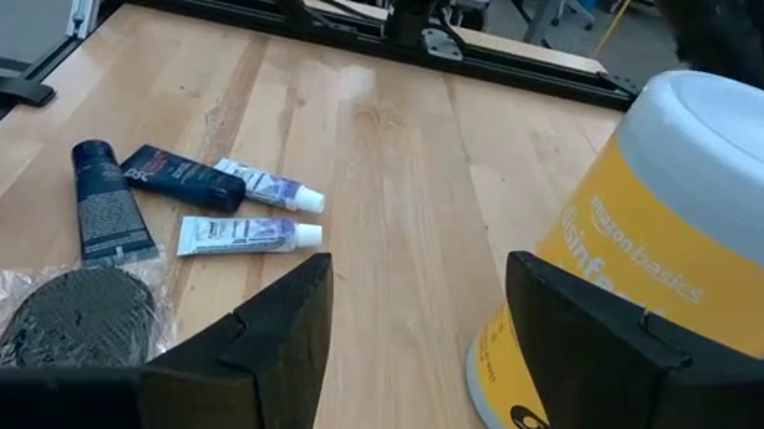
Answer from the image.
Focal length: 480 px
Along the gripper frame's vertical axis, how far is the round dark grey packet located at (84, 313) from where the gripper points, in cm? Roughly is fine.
11 down
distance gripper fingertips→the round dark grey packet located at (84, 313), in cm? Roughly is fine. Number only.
25
